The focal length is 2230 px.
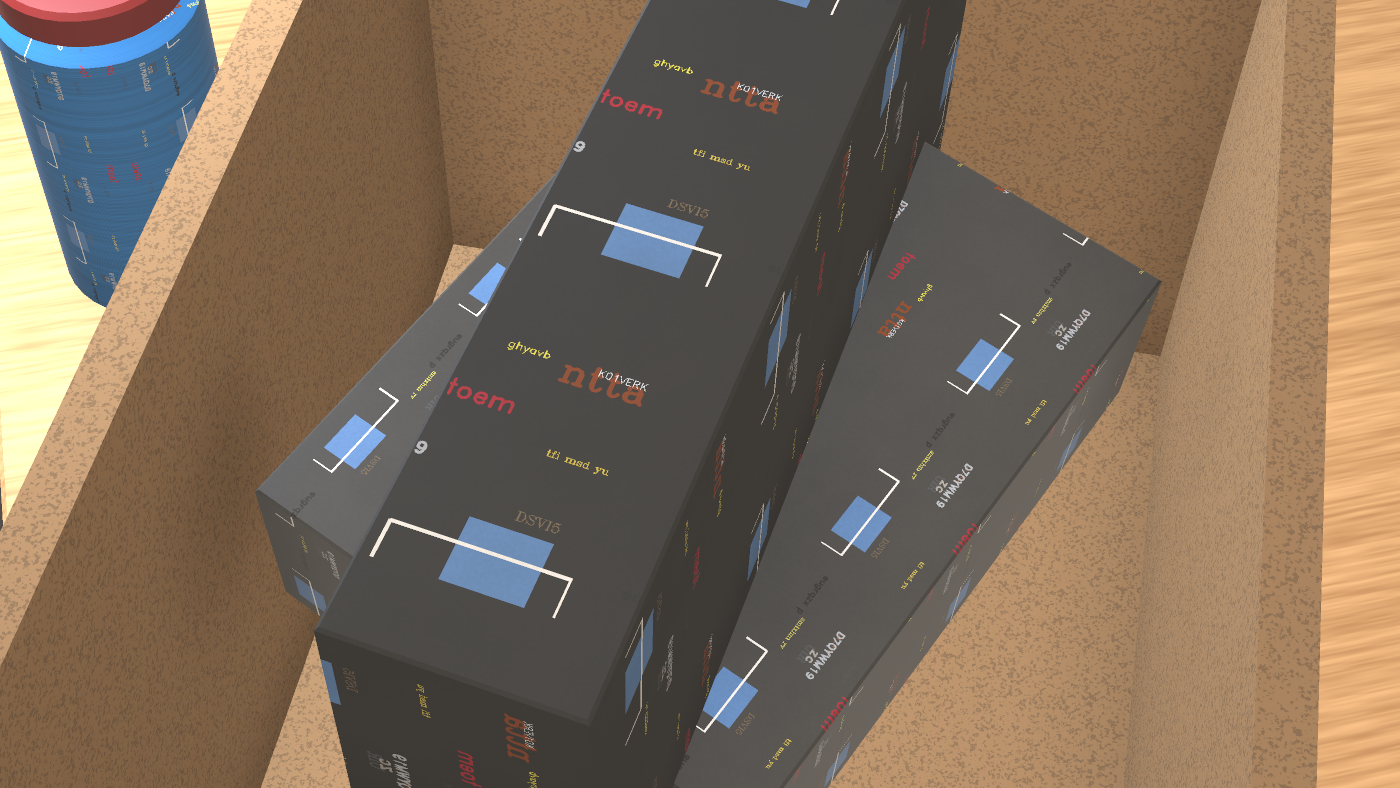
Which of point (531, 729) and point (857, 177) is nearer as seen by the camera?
point (531, 729)

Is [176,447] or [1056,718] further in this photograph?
[1056,718]

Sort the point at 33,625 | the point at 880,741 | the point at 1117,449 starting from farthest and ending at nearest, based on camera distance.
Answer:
the point at 1117,449 → the point at 880,741 → the point at 33,625

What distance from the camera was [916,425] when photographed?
0.606 meters

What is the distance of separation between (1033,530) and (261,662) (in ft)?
0.890

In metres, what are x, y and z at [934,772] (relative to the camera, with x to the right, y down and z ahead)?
(0.076, 0.123, 0.723)

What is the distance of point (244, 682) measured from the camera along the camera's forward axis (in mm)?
678

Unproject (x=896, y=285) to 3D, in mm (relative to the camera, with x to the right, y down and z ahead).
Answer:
(55, -31, 628)

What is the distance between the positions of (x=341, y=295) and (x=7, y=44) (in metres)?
0.145

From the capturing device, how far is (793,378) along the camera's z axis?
539mm

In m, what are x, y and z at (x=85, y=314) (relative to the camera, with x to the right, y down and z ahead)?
(-0.232, -0.030, 0.840)

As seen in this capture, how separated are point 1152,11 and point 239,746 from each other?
36.6 centimetres

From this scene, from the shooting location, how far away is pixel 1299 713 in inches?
19.25

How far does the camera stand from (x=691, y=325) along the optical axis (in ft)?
1.547

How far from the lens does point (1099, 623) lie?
0.759 m

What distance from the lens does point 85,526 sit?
1.730 ft

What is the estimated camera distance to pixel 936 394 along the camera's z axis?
611 mm

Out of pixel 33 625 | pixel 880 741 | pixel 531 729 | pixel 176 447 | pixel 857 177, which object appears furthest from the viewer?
pixel 880 741

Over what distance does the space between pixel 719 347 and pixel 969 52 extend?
0.976 feet

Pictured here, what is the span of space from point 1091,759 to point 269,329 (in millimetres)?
299

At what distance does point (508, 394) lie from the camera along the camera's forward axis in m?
0.460

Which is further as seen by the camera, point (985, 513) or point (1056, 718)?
point (1056, 718)

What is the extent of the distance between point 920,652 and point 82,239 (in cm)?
35.9
